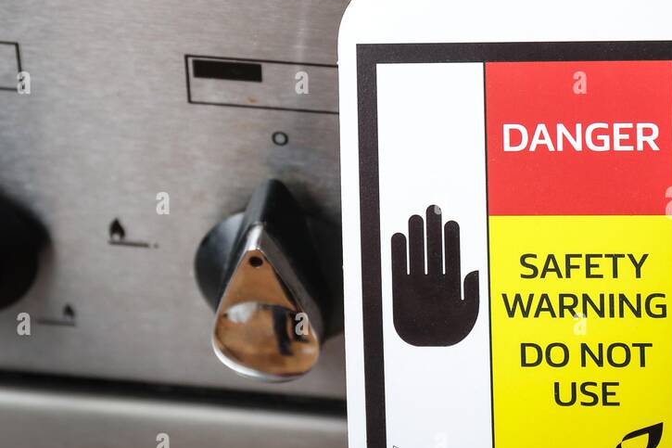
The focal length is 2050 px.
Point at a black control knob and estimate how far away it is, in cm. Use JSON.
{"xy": [265, 287], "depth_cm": 52.4}
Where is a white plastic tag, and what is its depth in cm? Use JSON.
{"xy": [535, 217], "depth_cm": 51.2}
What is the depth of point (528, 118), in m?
0.508
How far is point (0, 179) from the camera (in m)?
0.561
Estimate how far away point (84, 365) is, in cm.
59.5
